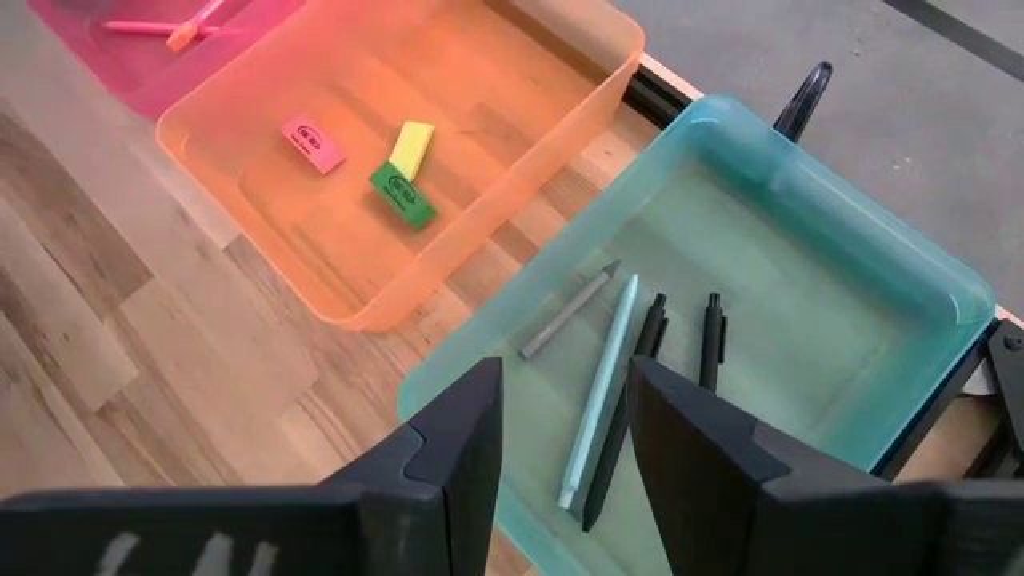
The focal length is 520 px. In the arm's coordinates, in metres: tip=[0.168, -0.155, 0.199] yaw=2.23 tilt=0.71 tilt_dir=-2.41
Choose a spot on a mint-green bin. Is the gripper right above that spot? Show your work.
Mint-green bin: pixel (727, 216)
Where the gripper would land: (563, 441)
Error right in the image ~ 0.113 m
Error up in the image ~ 0.144 m
Image right, in the arm's axes = (cos(yaw), sin(yaw)) = (cos(2.23), sin(2.23)) = (-0.612, 0.790)
Image up, in the arm's axes = (-sin(yaw), cos(yaw)) = (-0.790, -0.612)
Move = error right * image right + error up * image up = 0.113 * (-0.612, 0.790) + 0.144 * (-0.790, -0.612) = (-0.183, 0.001) m
New position = tip + move = (0.168, -0.155) + (-0.183, 0.001) = (-0.015, -0.154) m
Distance to move = sqrt((-0.183)**2 + 0.001**2) = 0.183 m
Lined up (within 0.02 m)? 0.183 >= 0.02, so no
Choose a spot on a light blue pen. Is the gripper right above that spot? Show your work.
Light blue pen: pixel (599, 408)
Where the gripper would land: (563, 441)
Error right in the image ~ 0.022 m
Error up in the image ~ 0.018 m
Image right, in the arm's axes = (cos(yaw), sin(yaw)) = (cos(2.23), sin(2.23)) = (-0.612, 0.790)
Image up, in the arm's axes = (-sin(yaw), cos(yaw)) = (-0.790, -0.612)
Move = error right * image right + error up * image up = 0.022 * (-0.612, 0.790) + 0.018 * (-0.790, -0.612) = (-0.028, 0.006) m
New position = tip + move = (0.168, -0.155) + (-0.028, 0.006) = (0.140, -0.149) m
Distance to move = sqrt((-0.028)**2 + 0.006**2) = 0.029 m
Lined up (within 0.02 m)? 0.029 >= 0.02, so no
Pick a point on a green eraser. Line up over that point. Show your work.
Green eraser: pixel (396, 189)
Where the gripper would land: (563, 441)
Error right in the image ~ -0.109 m
Error up in the image ~ 0.162 m
Image right, in the arm's axes = (cos(yaw), sin(yaw)) = (cos(2.23), sin(2.23)) = (-0.612, 0.790)
Image up, in the arm's axes = (-sin(yaw), cos(yaw)) = (-0.790, -0.612)
Move = error right * image right + error up * image up = -0.109 * (-0.612, 0.790) + 0.162 * (-0.790, -0.612) = (-0.061, -0.185) m
New position = tip + move = (0.168, -0.155) + (-0.061, -0.185) = (0.107, -0.340) m
Distance to move = sqrt((-0.061)**2 + (-0.185)**2) = 0.195 m
Lined up already (within 0.02 m)? 0.195 >= 0.02, so no
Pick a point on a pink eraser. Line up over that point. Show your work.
Pink eraser: pixel (300, 130)
Where the gripper would land: (563, 441)
Error right in the image ~ -0.184 m
Error up in the image ~ 0.215 m
Image right, in the arm's axes = (cos(yaw), sin(yaw)) = (cos(2.23), sin(2.23)) = (-0.612, 0.790)
Image up, in the arm's axes = (-sin(yaw), cos(yaw)) = (-0.790, -0.612)
Move = error right * image right + error up * image up = -0.184 * (-0.612, 0.790) + 0.215 * (-0.790, -0.612) = (-0.057, -0.277) m
New position = tip + move = (0.168, -0.155) + (-0.057, -0.277) = (0.111, -0.432) m
Distance to move = sqrt((-0.057)**2 + (-0.277)**2) = 0.283 m
Lined up already (within 0.02 m)? 0.283 >= 0.02, so no
